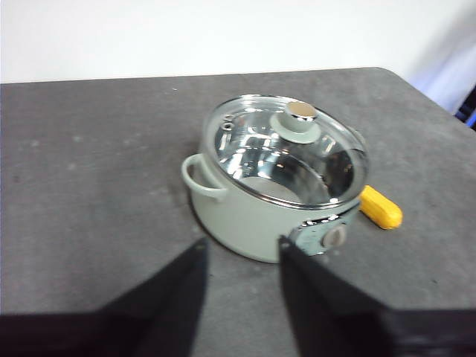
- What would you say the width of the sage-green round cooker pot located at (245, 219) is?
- 215 millimetres
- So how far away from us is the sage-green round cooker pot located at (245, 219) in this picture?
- 413 millimetres
